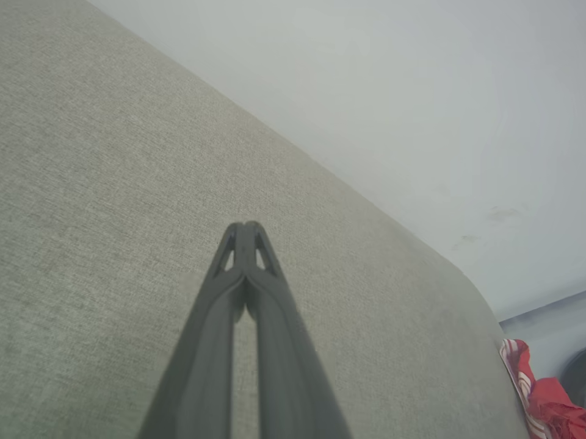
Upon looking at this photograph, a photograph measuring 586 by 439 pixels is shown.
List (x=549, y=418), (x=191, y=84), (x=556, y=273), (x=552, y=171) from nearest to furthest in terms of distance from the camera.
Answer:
(x=191, y=84)
(x=549, y=418)
(x=552, y=171)
(x=556, y=273)

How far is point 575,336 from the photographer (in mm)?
954

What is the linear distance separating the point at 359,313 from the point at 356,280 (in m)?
0.039

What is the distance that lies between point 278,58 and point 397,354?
528 millimetres

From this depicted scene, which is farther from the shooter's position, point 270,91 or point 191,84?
point 270,91

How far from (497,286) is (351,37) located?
0.906m

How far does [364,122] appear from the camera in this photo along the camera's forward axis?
658 millimetres

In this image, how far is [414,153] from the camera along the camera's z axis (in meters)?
0.711

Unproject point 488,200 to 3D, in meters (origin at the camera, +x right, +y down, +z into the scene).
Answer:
(0.487, -0.049, 0.802)

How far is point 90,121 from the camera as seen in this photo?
0.694 ft

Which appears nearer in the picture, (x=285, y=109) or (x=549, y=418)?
(x=549, y=418)

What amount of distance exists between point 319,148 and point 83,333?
0.619 m

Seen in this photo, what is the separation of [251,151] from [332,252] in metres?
0.148

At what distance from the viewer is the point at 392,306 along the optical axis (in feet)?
1.169

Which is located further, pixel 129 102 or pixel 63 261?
pixel 129 102

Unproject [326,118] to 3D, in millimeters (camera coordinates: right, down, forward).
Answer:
(71, -218, 649)

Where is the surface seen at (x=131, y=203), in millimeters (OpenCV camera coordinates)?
(-113, -11, 197)

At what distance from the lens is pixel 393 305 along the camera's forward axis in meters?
0.358

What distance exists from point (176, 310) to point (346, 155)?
600 mm

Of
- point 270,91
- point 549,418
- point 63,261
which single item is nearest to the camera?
point 63,261

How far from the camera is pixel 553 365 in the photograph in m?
0.977

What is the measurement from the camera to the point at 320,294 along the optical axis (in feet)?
0.919

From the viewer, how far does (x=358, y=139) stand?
68.3 cm
